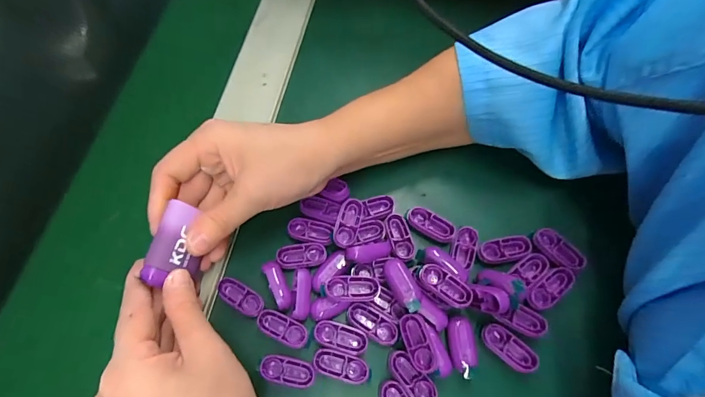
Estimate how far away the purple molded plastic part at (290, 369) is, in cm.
23.9
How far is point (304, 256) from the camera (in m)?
0.269
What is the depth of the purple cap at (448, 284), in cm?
25.0
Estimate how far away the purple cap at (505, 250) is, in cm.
26.6
